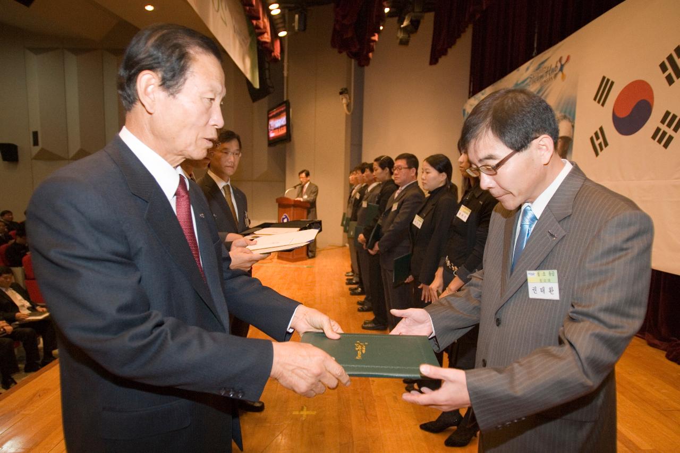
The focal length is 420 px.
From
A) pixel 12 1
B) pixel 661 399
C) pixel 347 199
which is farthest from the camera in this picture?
pixel 347 199

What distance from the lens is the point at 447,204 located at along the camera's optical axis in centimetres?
317

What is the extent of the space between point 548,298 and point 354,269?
5.84 m

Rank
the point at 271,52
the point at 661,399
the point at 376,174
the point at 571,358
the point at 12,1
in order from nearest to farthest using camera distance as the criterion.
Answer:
the point at 571,358, the point at 661,399, the point at 376,174, the point at 271,52, the point at 12,1

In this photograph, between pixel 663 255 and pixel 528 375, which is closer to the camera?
pixel 528 375

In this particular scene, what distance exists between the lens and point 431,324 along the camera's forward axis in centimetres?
146

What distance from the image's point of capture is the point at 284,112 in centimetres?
981

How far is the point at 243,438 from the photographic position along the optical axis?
2.51 meters

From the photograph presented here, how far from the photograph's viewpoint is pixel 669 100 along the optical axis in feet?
9.51

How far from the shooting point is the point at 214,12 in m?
3.30

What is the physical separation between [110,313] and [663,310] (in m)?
4.55

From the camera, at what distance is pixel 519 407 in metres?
0.98

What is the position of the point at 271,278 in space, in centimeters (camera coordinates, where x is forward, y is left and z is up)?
(679, 112, -85)

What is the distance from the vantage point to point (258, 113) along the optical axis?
11.3m

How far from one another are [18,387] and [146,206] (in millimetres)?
3095

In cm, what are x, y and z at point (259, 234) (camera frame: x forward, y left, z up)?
(224, 43, -4)

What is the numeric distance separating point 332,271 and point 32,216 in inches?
265

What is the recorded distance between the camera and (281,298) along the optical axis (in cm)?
149

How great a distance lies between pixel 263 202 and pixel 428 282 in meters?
8.80

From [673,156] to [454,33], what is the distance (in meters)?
4.58

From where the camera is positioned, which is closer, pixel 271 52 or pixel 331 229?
pixel 271 52

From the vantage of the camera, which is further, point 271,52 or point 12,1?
point 12,1

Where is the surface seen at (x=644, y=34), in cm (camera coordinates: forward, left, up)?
(309, -225, 142)
